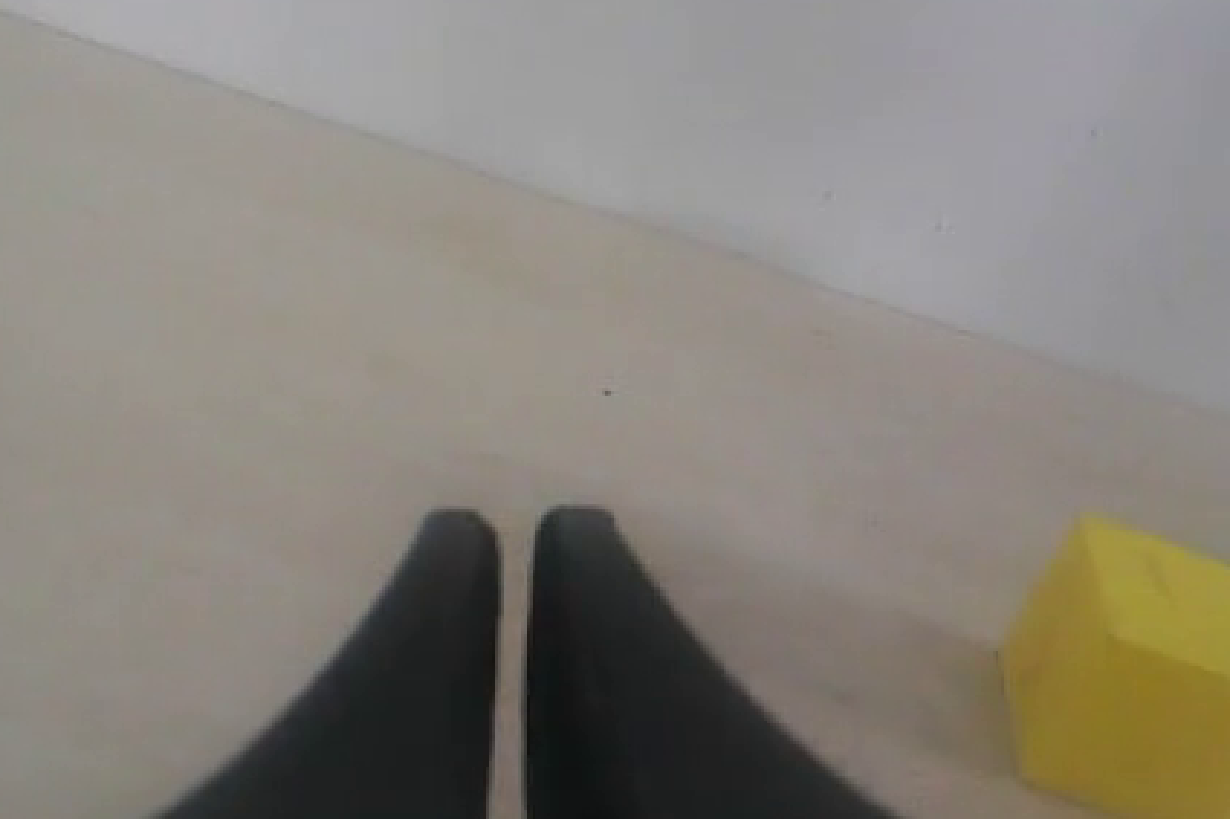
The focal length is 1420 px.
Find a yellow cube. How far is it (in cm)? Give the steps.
Position in the image: (1161, 696)
Edges: (1112, 810), (1207, 558)
Size in the image = √((1207 − 1112)² + (810 − 558)²) = 269 px
True size ≈ 8.2 cm
Distance = focal length × true size / size in the image = 1420 × 8.2 / 269 = 43.3 cm
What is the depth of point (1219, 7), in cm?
61.2
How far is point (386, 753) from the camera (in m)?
0.077
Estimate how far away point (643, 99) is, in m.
0.674
